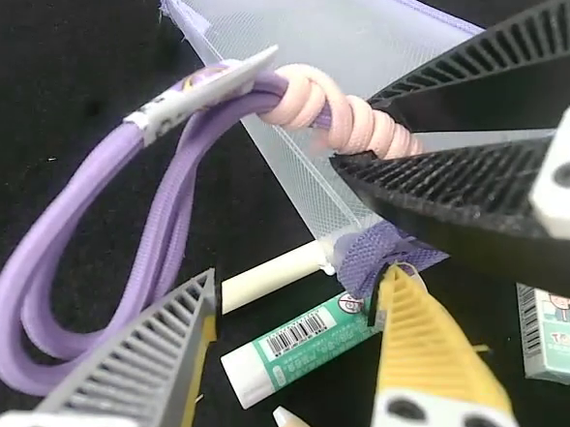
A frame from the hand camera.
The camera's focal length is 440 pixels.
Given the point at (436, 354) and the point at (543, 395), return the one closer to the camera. The point at (436, 354).
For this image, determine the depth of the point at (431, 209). 9.8 centimeters.
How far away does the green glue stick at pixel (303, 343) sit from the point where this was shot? 17.6 centimeters.
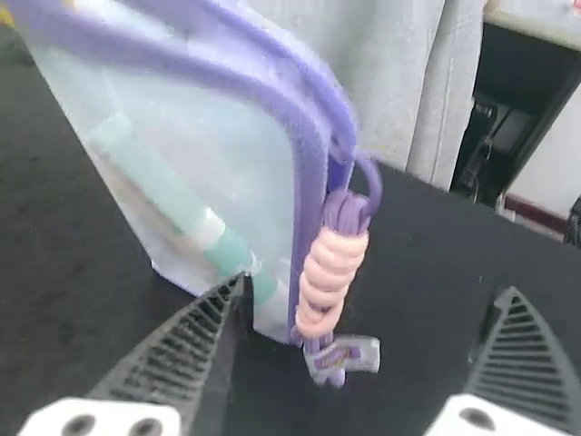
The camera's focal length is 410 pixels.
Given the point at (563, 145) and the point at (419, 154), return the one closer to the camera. The point at (419, 154).
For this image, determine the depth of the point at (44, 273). 28.2 centimeters.
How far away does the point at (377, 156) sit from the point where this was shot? 59.5 centimeters.
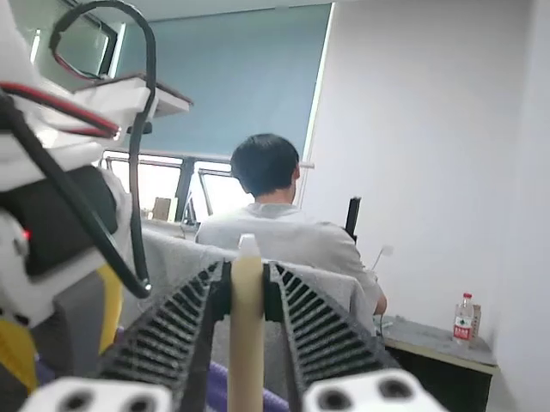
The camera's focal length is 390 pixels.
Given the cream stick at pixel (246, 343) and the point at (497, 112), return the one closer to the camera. The cream stick at pixel (246, 343).
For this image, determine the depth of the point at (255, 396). 13.6 centimeters.
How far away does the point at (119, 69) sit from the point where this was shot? 340.8 centimeters.
